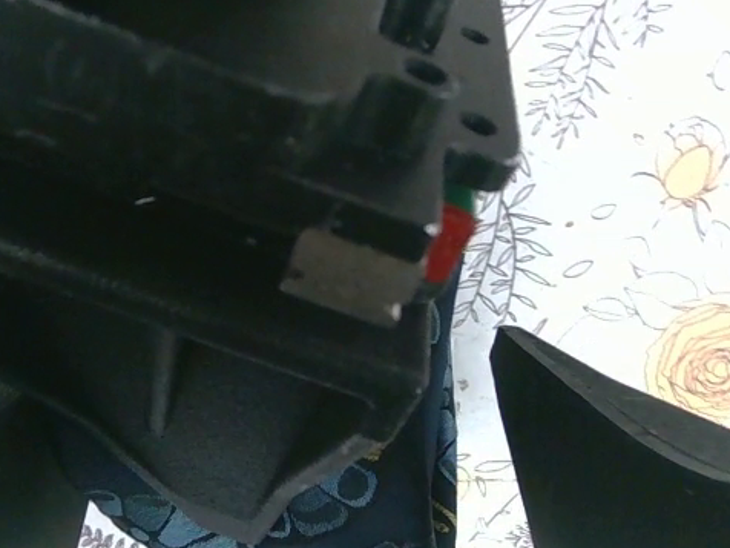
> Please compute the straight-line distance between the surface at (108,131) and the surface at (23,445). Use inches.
roughly 3.0 inches
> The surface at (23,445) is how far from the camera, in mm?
roughly 98 millimetres
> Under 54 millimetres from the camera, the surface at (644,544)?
no
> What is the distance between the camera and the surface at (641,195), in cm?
roughly 16.2 centimetres
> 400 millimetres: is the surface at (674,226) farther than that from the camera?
no
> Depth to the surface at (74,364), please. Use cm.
roughly 8.8 centimetres
